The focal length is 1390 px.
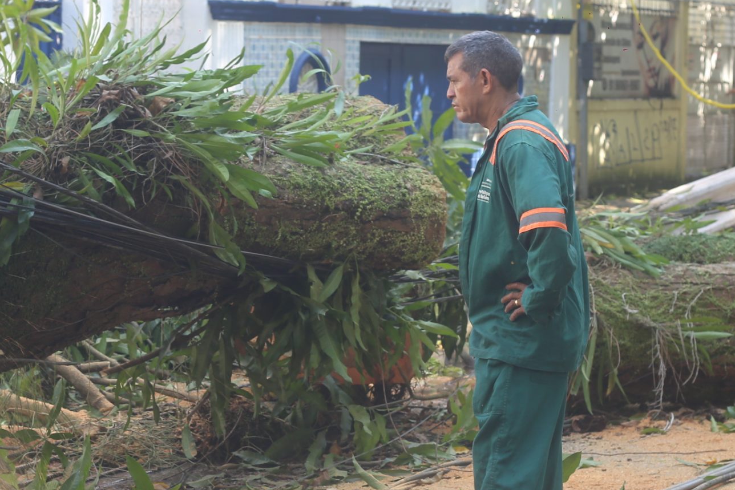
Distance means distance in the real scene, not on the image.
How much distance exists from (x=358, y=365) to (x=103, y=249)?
183 cm

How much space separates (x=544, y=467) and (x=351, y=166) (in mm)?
2514

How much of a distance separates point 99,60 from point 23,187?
73 centimetres

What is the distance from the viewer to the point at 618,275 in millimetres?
8445

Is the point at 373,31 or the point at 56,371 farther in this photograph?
the point at 373,31

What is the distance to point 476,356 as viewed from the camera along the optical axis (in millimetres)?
4938

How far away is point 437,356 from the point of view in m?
9.85

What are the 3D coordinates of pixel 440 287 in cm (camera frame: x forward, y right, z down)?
(808, 41, 24)

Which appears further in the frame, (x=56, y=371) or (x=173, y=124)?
(x=56, y=371)

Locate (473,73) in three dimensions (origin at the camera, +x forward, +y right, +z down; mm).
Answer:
(4900, 366, -596)

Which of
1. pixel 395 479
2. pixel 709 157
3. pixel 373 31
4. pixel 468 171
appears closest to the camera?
pixel 395 479

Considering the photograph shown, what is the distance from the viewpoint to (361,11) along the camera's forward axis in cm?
1574

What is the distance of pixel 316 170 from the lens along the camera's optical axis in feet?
21.9

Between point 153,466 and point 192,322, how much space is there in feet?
3.32

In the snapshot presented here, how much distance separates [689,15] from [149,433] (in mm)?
16872

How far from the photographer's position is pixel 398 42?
16.7 meters

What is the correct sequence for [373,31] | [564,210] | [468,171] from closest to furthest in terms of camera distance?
[564,210]
[468,171]
[373,31]

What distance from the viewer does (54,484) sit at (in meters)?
6.44

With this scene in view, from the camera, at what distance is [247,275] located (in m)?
6.74

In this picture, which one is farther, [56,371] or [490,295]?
[56,371]

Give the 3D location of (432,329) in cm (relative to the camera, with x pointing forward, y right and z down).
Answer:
(752, 35, 45)

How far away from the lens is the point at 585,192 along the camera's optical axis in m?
20.1

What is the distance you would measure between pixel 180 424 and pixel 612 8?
14691mm
